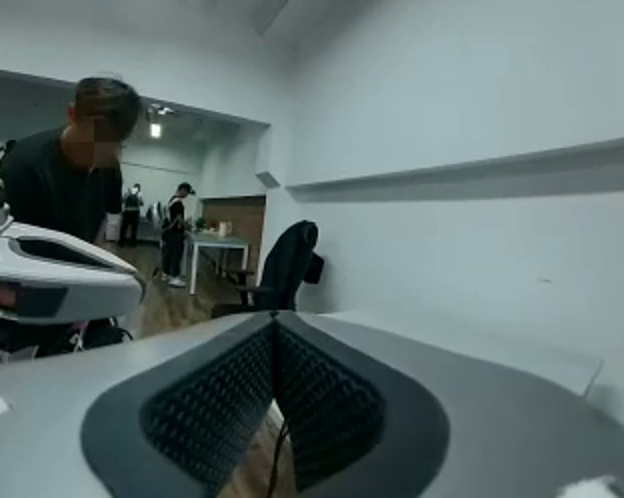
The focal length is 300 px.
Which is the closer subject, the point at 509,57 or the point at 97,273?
the point at 97,273

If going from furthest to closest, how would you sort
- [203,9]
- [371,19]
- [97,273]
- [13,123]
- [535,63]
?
[13,123]
[203,9]
[371,19]
[535,63]
[97,273]

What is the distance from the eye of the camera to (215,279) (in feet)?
16.05

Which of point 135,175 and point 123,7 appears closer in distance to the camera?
point 123,7

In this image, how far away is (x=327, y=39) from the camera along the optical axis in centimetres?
232.8

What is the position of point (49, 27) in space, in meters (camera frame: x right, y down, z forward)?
(-2.480, -1.909, 1.658)

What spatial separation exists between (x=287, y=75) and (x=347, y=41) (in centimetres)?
111.5

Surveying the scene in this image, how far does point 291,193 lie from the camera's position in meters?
3.13

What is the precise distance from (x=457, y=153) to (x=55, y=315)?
152.5cm

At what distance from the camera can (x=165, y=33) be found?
88.14 inches

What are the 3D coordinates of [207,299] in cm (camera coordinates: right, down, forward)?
(-134.0, 68.5, 384.3)

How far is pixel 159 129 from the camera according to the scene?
4.91 m

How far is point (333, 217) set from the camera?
2.56m

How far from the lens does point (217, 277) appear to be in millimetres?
4966

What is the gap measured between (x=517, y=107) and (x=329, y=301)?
6.420 ft

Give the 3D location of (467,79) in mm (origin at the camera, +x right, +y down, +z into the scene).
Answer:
(778, -776, 1218)

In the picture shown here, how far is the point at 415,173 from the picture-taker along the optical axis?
5.499ft

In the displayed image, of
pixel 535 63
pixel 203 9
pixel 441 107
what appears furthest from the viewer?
pixel 203 9

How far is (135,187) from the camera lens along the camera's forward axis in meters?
4.91

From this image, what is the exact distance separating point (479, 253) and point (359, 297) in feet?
3.25

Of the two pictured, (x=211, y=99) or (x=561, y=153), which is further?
(x=211, y=99)

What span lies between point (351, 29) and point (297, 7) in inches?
29.09

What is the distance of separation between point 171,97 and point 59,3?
1556mm
